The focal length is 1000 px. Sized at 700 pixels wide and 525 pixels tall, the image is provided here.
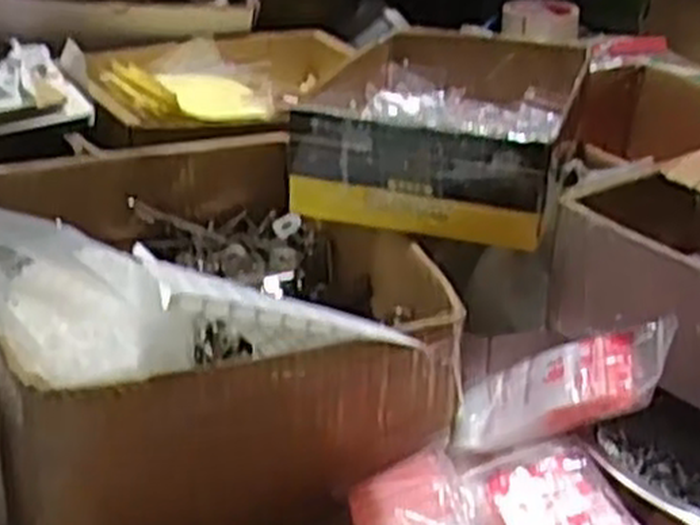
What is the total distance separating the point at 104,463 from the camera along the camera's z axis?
51.6cm

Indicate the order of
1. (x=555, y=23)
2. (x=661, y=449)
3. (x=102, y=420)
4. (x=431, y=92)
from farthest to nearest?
(x=555, y=23) → (x=431, y=92) → (x=661, y=449) → (x=102, y=420)

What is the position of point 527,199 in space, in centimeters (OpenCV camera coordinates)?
(11.6, -4.1, 64.8)

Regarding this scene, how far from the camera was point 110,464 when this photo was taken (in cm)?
51.8

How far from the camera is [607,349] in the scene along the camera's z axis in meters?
0.581

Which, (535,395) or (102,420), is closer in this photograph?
(102,420)

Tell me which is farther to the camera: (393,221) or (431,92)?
(431,92)

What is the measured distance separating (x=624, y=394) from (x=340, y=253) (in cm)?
28.1

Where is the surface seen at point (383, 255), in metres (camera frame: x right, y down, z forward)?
(0.024, -0.005, 0.702)

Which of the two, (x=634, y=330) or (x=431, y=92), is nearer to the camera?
(x=634, y=330)

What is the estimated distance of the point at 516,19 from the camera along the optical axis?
1.291 meters

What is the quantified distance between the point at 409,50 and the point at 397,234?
28.8 cm

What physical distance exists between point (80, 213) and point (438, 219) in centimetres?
28.9

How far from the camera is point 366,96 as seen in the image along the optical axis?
84.6 cm

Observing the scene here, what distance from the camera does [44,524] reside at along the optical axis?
52.2cm

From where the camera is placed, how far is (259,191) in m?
0.843

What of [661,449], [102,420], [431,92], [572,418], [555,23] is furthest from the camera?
[555,23]

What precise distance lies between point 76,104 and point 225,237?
0.648ft

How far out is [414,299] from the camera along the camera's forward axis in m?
0.639

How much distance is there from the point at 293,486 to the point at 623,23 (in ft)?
5.275

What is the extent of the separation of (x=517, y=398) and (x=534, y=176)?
0.147 metres

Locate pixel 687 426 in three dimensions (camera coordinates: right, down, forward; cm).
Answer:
(22.3, 10.9, 65.4)

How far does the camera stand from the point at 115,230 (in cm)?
79.5
